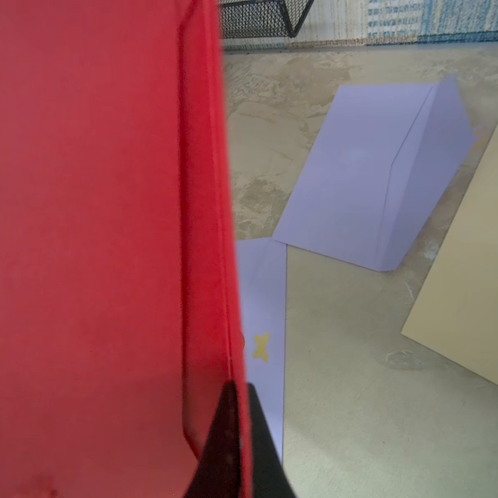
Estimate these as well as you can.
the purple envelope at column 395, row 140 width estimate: 14.8 cm
